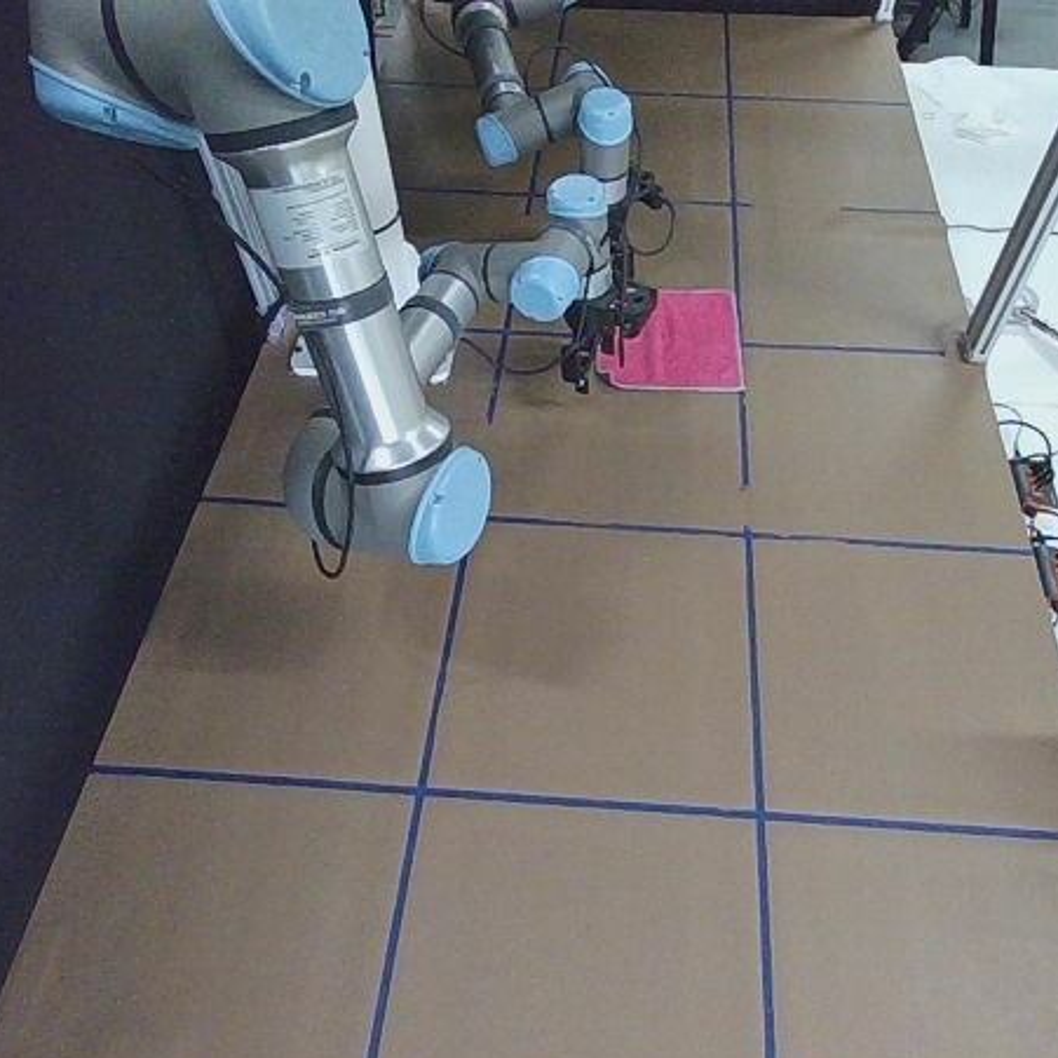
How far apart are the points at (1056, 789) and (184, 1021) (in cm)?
99.6
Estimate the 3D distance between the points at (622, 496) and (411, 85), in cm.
126.0
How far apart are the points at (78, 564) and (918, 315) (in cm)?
136.5
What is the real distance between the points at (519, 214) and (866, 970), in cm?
138.3
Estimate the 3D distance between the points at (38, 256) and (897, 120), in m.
1.676
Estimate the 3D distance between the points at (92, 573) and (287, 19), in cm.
84.6
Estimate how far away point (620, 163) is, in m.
1.308
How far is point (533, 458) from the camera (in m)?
1.315
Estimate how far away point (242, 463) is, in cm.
130.6
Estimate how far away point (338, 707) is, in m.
1.081
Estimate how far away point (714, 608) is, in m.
1.168
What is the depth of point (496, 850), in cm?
98.1
